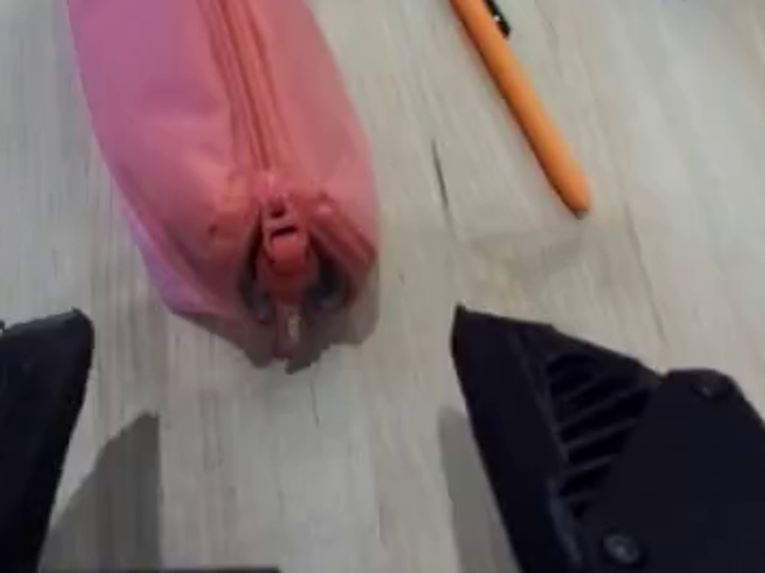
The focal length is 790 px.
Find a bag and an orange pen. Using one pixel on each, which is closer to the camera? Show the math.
Bag: pixel (223, 113), depth: about 22.7 cm
Orange pen: pixel (481, 18), depth: about 32.2 cm
Comparison: 22.7 < 32.2
Answer: bag
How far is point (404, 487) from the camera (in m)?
0.258
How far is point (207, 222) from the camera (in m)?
0.221
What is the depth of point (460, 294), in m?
0.284
